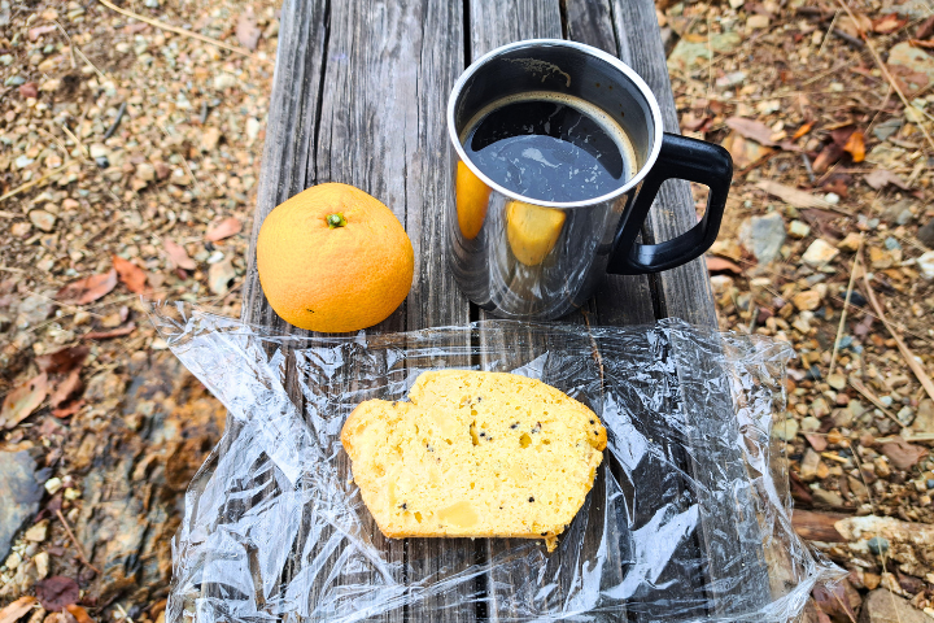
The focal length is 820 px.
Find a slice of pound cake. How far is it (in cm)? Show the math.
Pixel: (474, 456)
Opposite edges: (352, 458), (601, 456)
Apparent size = sqrt((601 - 352)**2 + (458 - 456)**2) = 249 px
Real size ~ 10.1 cm
Distance from the camera = focal length * real size / apparent size = 820 * 10.1 / 249 = 33.3 cm
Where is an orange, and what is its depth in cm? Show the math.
Pixel: (334, 260)
Opposite edges: (257, 243), (411, 277)
Apparent size = sqrt((411 - 257)**2 + (277 - 243)**2) = 158 px
Real size ~ 6.3 cm
Distance from the camera = focal length * real size / apparent size = 820 * 6.3 / 158 = 32.7 cm
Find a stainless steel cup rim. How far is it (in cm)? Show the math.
Pixel: (590, 52)
Opposite edges: (448, 99), (660, 138)
Apparent size = sqrt((660 - 448)**2 + (138 - 99)**2) = 216 px
Real size ~ 8.0 cm
Distance from the camera = focal length * real size / apparent size = 820 * 8.0 / 216 = 30.4 cm
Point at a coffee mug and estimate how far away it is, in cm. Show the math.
Pixel: (554, 174)
Opposite edges: (533, 317), (590, 47)
Apparent size = sqrt((590 - 533)**2 + (317 - 47)**2) = 276 px
Real size ~ 10.7 cm
Distance from the camera = focal length * real size / apparent size = 820 * 10.7 / 276 = 31.8 cm
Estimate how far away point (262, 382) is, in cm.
35.4
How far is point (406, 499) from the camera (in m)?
0.32
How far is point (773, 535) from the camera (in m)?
0.34
